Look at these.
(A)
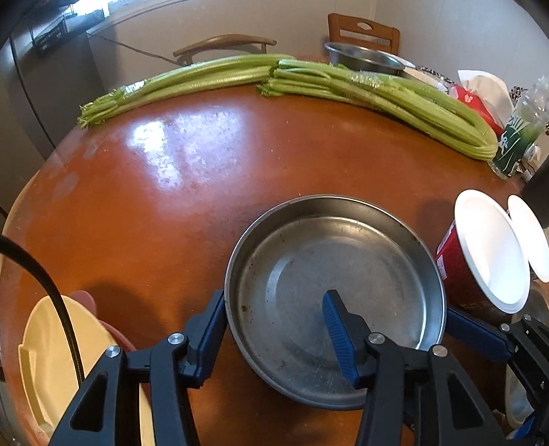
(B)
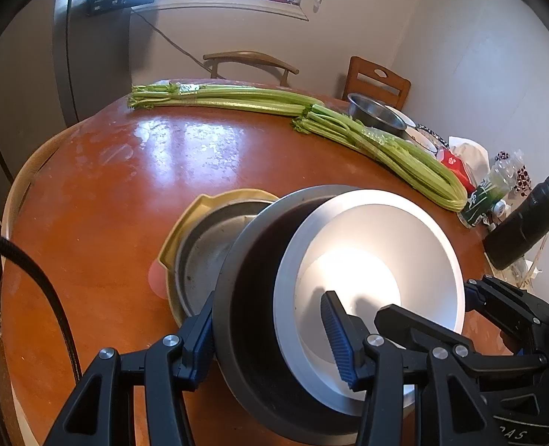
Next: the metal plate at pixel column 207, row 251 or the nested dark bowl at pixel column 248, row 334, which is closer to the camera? The nested dark bowl.
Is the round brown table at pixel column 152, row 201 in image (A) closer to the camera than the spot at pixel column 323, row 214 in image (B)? No.
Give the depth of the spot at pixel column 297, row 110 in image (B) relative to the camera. Roughly 43.3 cm.
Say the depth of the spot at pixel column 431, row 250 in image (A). Roughly 16.6 cm.
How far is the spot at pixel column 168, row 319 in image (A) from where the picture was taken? Roughly 13.4 cm.
